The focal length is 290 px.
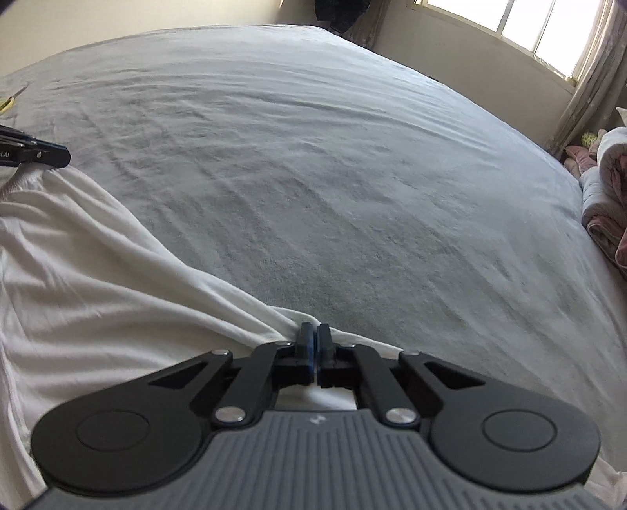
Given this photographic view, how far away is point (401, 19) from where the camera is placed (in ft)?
5.516

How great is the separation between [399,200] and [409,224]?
1.35 inches

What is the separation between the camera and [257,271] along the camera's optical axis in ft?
0.599

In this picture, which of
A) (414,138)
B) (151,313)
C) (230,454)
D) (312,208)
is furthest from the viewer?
(414,138)

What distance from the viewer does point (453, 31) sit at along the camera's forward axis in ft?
4.945

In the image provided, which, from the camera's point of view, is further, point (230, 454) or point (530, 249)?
point (530, 249)

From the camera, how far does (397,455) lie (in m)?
0.045

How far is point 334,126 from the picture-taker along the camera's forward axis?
35.9 centimetres

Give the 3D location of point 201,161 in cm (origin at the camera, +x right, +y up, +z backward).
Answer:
(-10.5, 9.2, -24.4)

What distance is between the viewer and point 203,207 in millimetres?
206

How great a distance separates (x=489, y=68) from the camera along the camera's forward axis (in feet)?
4.927

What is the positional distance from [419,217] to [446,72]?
222.0 centimetres

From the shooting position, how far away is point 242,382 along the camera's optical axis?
69 mm

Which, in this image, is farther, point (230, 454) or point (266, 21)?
point (266, 21)

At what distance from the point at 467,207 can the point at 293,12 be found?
230.9cm

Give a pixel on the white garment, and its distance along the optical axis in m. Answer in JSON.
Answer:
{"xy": [98, 283], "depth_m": 0.122}

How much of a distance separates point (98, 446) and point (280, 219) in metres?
0.194

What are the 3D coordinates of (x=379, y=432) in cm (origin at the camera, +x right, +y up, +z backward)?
(1.3, -3.5, -5.1)
